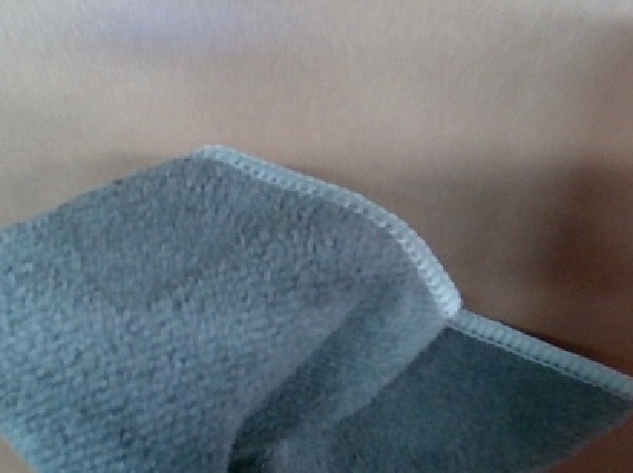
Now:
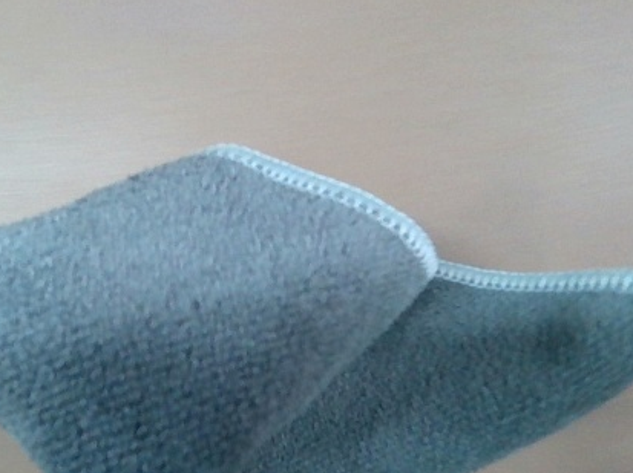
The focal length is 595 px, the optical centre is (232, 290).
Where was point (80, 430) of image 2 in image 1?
moved
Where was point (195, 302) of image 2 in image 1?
moved
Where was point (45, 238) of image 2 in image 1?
moved
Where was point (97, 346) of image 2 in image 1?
moved
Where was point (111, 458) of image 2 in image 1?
moved
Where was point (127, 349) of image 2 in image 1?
moved
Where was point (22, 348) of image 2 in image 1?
moved
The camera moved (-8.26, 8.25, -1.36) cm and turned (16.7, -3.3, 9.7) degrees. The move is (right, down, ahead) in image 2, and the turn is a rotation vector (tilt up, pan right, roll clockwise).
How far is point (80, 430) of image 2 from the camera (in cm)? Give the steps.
Match in image 1: it moved, so can't triangulate
Depth by eye ≈ 11.7 cm
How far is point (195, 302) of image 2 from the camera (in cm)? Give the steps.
Match in image 1: it moved, so can't triangulate
Depth by eye ≈ 12.9 cm
